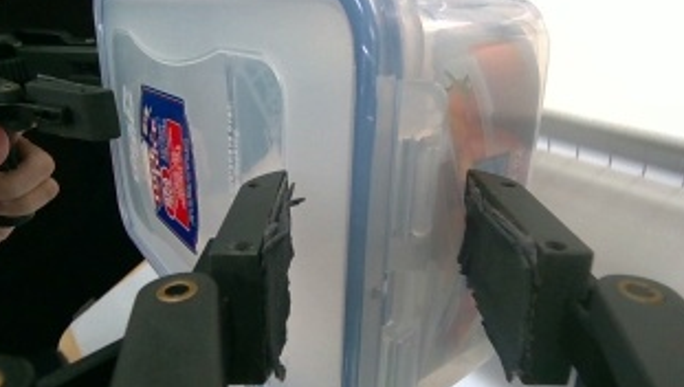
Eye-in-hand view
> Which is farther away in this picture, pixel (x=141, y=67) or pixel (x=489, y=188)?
Pixel (x=141, y=67).
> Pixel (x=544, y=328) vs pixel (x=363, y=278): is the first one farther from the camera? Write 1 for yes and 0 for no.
0
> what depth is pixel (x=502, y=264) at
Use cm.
8 centimeters.
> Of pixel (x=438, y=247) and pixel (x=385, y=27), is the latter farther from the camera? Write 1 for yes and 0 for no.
0
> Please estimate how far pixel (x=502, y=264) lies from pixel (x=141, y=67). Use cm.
18 centimeters.
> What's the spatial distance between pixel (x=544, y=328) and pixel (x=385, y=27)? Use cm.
6 centimeters.
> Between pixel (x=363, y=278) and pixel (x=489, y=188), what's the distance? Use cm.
3 centimeters.
